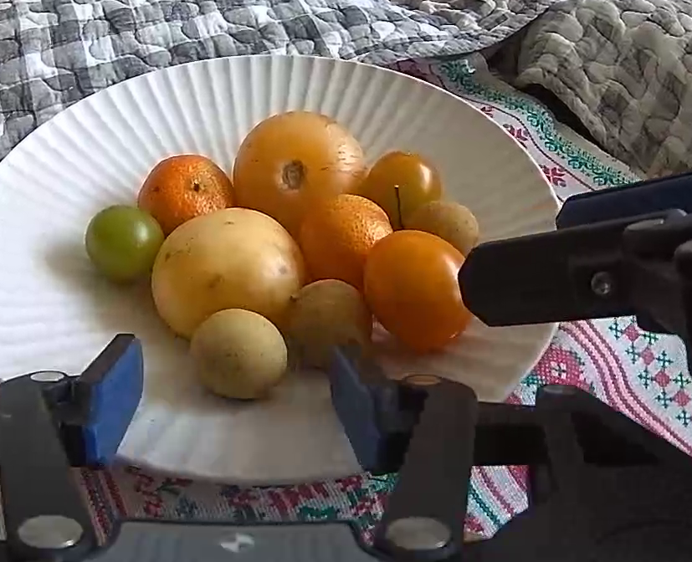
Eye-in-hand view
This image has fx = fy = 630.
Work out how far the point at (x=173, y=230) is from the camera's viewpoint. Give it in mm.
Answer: 200 mm
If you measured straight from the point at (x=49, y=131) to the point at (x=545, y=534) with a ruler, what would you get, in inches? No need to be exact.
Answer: 10 in
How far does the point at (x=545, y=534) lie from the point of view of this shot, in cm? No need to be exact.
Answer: 6 cm
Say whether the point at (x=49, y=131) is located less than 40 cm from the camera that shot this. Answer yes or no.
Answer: yes
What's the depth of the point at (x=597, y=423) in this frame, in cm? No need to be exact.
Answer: 9 cm
